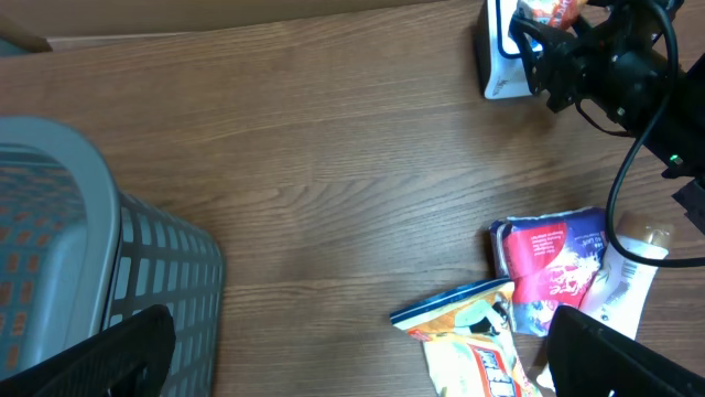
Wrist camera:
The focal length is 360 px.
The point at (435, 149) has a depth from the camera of 0.48 m.
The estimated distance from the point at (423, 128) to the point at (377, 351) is 0.30 m.
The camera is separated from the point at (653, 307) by 0.43 m.
